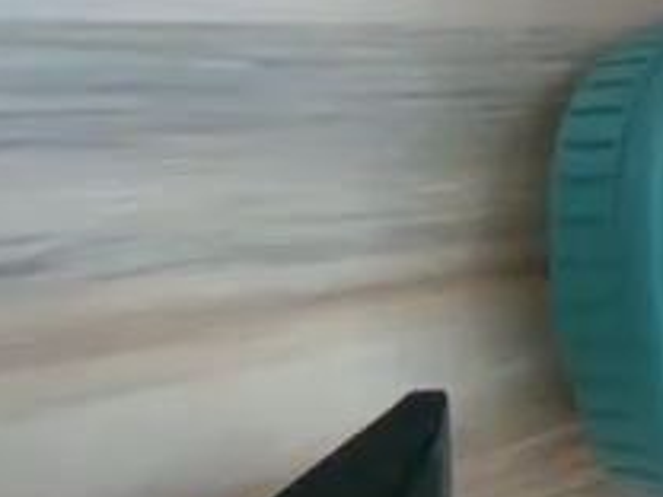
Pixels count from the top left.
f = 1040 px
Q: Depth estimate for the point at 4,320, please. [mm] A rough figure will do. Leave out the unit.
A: 120
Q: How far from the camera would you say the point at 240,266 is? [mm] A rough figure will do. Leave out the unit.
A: 134
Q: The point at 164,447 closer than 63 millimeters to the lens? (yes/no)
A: no
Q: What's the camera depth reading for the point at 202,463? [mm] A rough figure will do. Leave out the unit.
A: 132
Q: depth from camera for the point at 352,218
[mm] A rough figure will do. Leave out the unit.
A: 142
